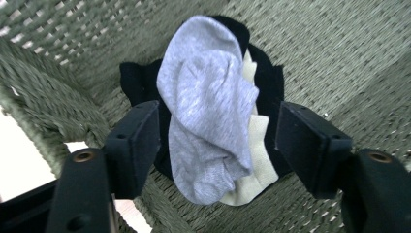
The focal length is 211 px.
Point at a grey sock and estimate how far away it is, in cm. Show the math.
Pixel: (208, 111)
Opposite edges: (195, 16), (225, 193)
Size in the image = √((225 − 195)² + (193 − 16)²) = 180 px
Real size ≈ 14.3 cm
Depth = focal length × real size ÷ size in the image = 211 × 14.3 ÷ 180 = 16.8 cm
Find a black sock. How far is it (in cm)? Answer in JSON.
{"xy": [271, 81], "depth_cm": 21.0}
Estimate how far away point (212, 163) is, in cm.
15.8
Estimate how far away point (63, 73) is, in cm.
19.6
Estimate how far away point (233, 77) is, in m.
0.158
